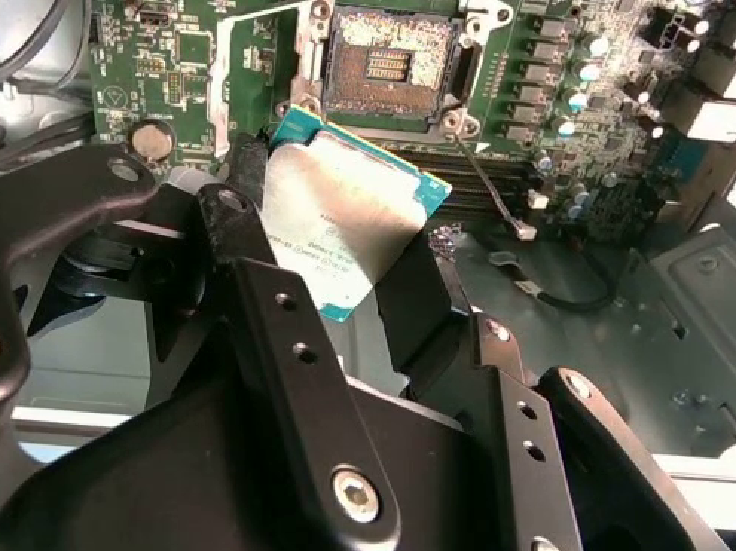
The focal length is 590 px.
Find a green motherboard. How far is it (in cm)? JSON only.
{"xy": [525, 30], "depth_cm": 26.8}
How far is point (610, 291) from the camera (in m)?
0.298
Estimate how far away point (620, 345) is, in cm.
27.4
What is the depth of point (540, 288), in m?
0.302
